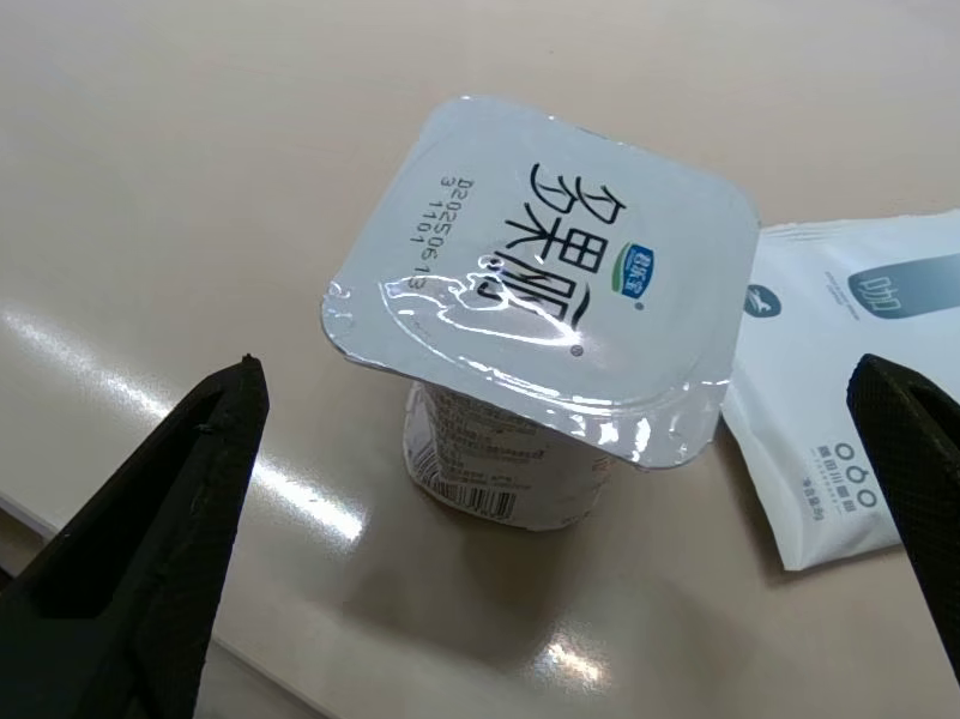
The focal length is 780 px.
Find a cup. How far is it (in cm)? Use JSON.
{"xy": [543, 276], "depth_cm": 12.0}
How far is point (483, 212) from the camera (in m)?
0.126
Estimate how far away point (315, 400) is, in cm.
17.7
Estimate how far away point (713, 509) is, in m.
0.174
